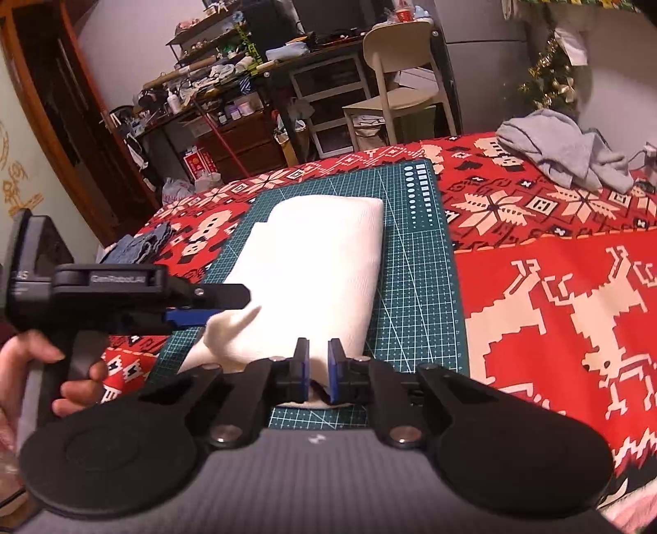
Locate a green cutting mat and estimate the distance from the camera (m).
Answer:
(415,263), 0.276 m

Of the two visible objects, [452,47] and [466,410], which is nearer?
[466,410]

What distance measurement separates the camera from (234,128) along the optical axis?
170.6 cm

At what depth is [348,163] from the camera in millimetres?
522

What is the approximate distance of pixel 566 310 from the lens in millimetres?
176

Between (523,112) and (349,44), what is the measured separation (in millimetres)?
992

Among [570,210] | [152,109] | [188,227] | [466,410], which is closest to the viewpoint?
[466,410]

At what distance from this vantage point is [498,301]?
21.2 cm

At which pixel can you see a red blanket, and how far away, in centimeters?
(554, 267), 20.7 centimeters

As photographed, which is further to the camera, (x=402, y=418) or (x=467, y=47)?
(x=467, y=47)

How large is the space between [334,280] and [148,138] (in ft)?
8.49

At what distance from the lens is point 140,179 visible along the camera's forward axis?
6.055 feet

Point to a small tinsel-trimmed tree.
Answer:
(550, 78)

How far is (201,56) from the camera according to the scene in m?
1.65

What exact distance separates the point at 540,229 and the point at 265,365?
0.29 metres

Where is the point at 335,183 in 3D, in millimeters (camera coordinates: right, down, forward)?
(30, -137, 463)

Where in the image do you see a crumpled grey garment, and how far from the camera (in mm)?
(563,152), 271 mm

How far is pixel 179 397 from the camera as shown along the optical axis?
0.07 m

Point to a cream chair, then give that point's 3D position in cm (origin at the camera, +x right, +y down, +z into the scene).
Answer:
(405, 78), at (46.6, -101.0, 131.7)

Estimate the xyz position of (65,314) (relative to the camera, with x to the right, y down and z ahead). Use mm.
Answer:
(-168, 29, 151)

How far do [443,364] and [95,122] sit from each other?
2.65m

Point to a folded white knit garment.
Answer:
(316, 263)

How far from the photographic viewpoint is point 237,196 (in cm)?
56.6
